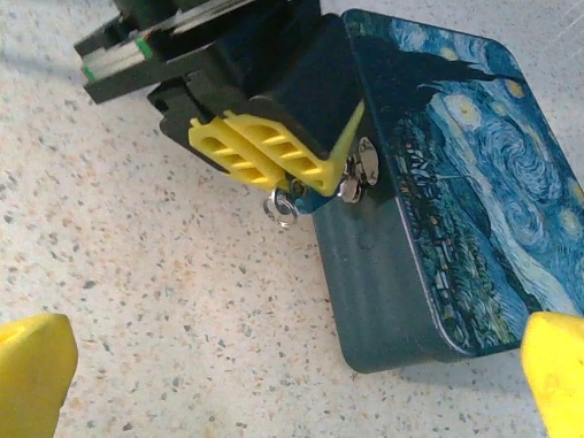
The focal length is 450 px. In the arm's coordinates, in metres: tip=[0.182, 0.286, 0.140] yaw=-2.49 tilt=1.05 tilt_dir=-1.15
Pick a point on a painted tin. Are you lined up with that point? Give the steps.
Painted tin: pixel (496, 200)
Where the gripper would land if lowered straight down: (188, 393)
Offset right in the picture ~ 0.121 m
Offset up in the picture ~ 0.078 m
Picture right, in the arm's axes = (cos(yaw), sin(yaw)) = (cos(-2.49), sin(-2.49)) = (-0.795, -0.606)
Picture up, in the arm's axes = (-sin(yaw), cos(yaw)) = (0.606, -0.795)
Move = offset right * picture right + offset up * picture up = 0.121 * (-0.795, -0.606) + 0.078 * (0.606, -0.795) = (-0.049, -0.135) m
New position = tip + move = (0.182, 0.286) + (-0.049, -0.135) = (0.133, 0.151) m
Length of the move = sqrt((-0.049)**2 + (-0.135)**2) = 0.144 m
Lined up (within 0.02 m)? 0.144 >= 0.02, so no
